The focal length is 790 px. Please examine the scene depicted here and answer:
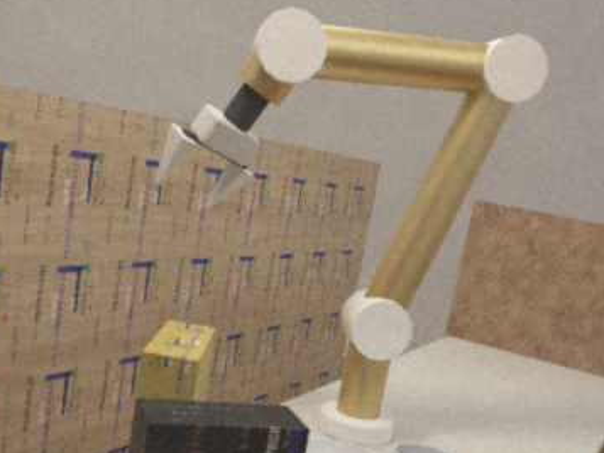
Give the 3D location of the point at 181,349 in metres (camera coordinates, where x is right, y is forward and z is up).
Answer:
(-0.138, 0.895, -0.140)

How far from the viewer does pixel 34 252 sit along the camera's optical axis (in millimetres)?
1235

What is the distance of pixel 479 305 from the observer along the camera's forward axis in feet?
7.337

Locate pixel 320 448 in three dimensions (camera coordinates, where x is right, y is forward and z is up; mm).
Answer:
(25, 1076, -309)

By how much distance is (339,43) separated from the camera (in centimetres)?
114.6

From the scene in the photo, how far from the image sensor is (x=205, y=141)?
3.771ft

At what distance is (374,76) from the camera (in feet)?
3.860

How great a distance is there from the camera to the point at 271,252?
1908mm

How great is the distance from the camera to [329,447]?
3.540 feet

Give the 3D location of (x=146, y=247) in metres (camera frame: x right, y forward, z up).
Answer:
(-0.289, 1.479, -0.041)

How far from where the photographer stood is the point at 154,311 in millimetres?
1537

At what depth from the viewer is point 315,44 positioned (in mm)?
1116
